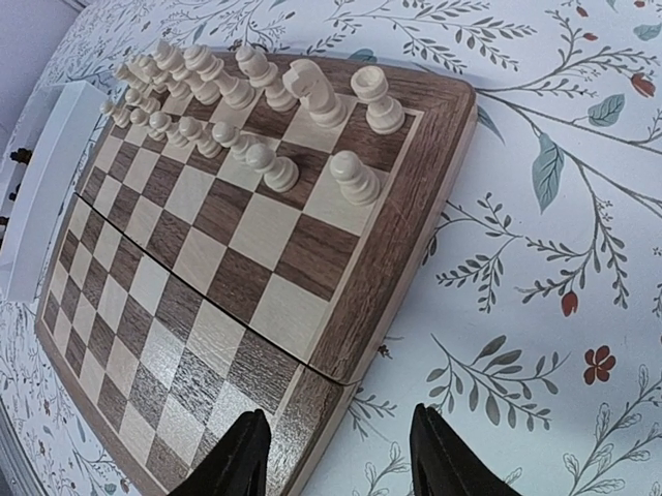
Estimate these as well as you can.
Input: dist point column 312, row 287 to point column 430, row 351? Answer in cm. Leave out the unit.
Output: 5.9
Input: Point column 46, row 209 — depth? Answer in cm. Leave out the unit.
Output: 29.4
Input: what depth is point column 419, row 168 at
Answer in cm. Leave out the unit.
Output: 14.0
Input: If I'm looking through this camera, how far away is point column 430, row 351? Answer in cm. Leave out the unit.
Output: 14.6
